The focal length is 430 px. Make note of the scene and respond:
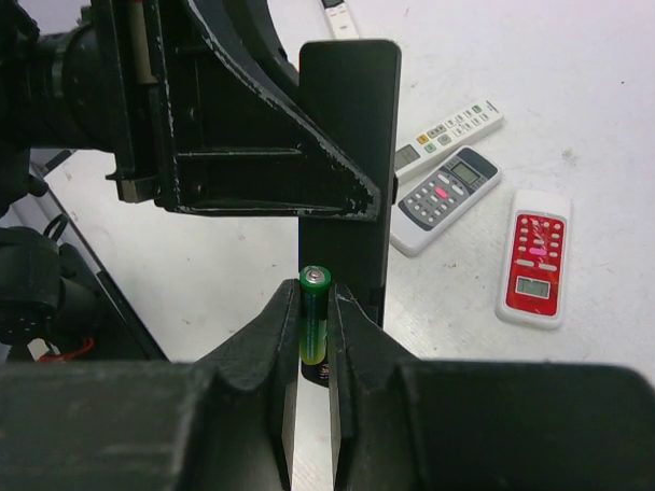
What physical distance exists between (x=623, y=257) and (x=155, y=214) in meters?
0.494

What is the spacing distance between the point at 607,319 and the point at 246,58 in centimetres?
37.2

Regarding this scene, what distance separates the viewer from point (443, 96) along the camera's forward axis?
49.9 cm

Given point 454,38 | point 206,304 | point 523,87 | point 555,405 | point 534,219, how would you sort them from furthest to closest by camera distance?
point 454,38 > point 523,87 > point 206,304 > point 534,219 > point 555,405

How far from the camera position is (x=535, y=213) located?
0.403 metres

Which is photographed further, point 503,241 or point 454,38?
point 454,38

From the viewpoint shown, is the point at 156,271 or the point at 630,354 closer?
the point at 630,354

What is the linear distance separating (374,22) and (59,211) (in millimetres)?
485

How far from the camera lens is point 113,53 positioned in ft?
0.499

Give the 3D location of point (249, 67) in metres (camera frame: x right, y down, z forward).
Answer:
(-0.029, -0.065, 0.153)

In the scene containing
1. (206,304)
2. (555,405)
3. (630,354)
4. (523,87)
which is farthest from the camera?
(523,87)

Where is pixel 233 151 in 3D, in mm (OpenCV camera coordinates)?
(-36, -36, 163)

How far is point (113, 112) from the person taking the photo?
160 millimetres

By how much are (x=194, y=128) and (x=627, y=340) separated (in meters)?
0.384

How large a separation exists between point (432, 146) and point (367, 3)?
27.7 cm

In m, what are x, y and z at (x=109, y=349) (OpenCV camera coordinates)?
(-0.227, 0.108, 0.436)

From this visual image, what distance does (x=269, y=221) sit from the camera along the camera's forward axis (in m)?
0.472

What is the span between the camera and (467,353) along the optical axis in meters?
0.379

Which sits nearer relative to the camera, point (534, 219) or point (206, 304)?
point (534, 219)

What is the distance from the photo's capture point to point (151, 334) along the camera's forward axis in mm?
444

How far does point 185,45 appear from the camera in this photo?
155 mm

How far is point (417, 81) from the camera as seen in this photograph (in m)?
0.516

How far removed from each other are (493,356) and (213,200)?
30.0 centimetres
